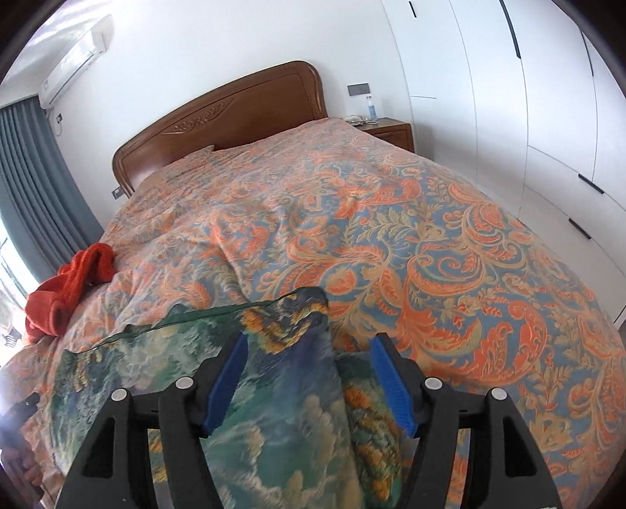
> Quick one: depth of the spot at 202,252?
0.470 m
> Quick one: depth of the spot at 206,151?
1.302 m
> Quick one: depth of the spot at 119,185?
1.409 m
> Quick one: depth of the spot at 429,266?
0.270 m
> Quick one: depth of the spot at 493,169?
1.029 m
> Quick one: depth of the spot at 441,95?
1.122 m
> What is the depth value of the spot at 355,251?
0.349 m
